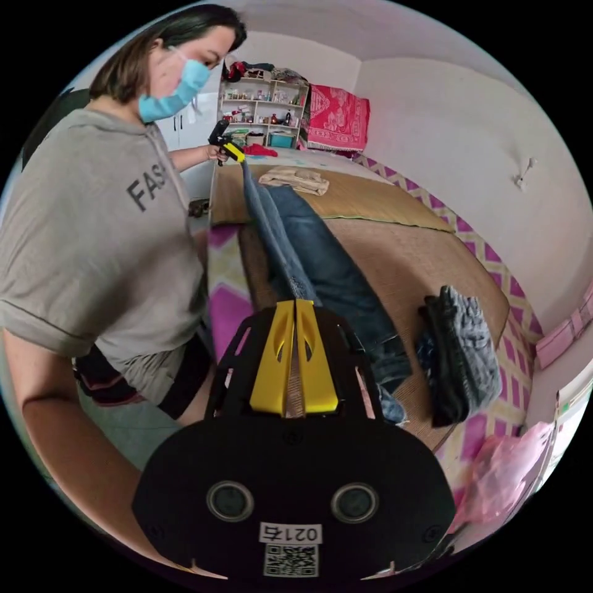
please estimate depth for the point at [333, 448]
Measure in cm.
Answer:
4.2 centimeters.
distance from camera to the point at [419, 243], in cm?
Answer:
89.3 centimeters.
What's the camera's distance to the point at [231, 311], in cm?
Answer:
42.1 centimeters.
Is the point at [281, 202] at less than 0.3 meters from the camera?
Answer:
No.
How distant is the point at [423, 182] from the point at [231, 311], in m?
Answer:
2.399 meters.
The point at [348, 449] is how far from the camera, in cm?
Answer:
4.1 centimeters.
